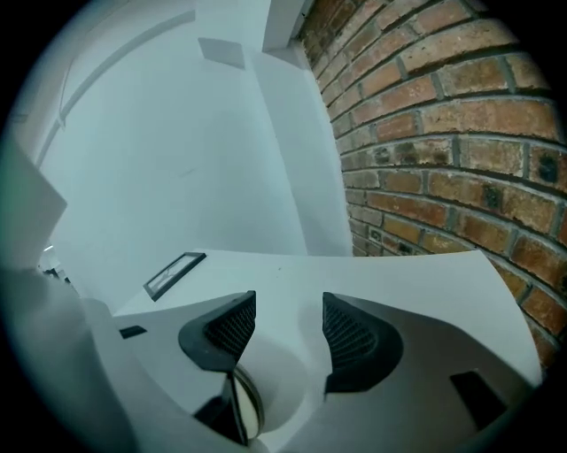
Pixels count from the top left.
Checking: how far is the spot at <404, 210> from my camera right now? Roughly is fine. Roughly 10 inches from the viewpoint.
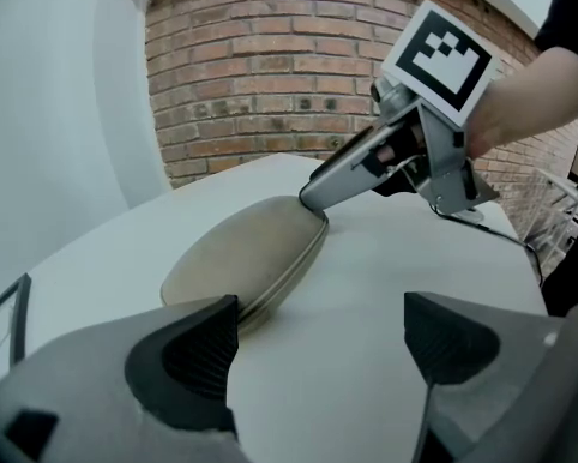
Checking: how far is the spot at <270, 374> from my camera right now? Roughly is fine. Roughly 4 inches from the viewpoint.
